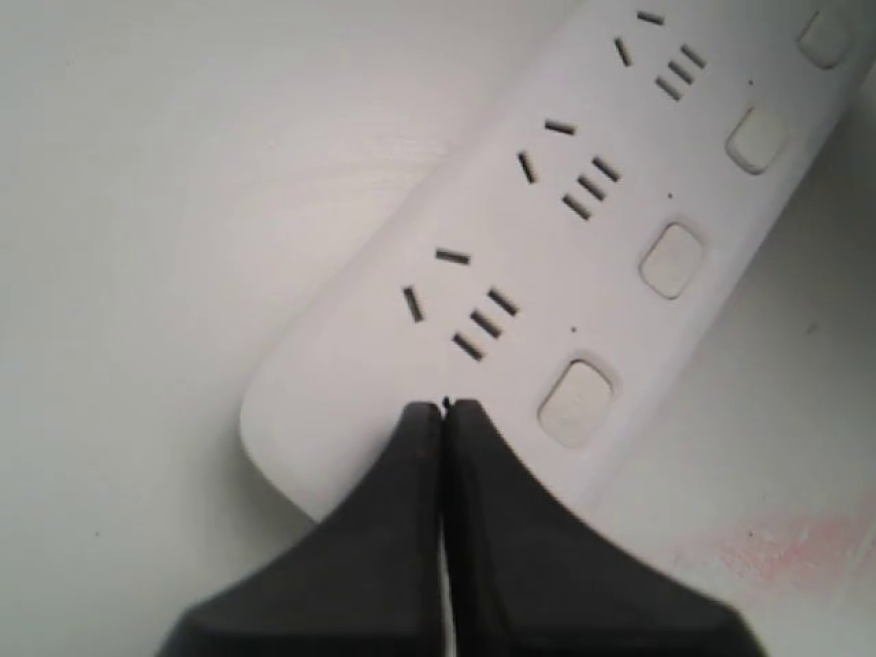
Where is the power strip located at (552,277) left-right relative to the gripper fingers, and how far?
Right 0.025m.
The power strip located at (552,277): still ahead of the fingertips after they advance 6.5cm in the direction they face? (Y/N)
N.
